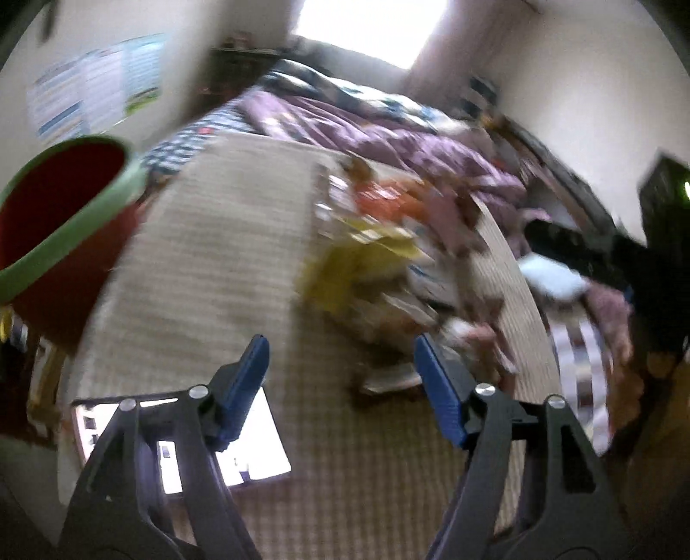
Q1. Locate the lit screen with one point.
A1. (259, 443)

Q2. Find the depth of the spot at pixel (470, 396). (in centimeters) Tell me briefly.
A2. From the viewpoint of this photo, the spot at pixel (470, 396) is 6.5 centimetres away.

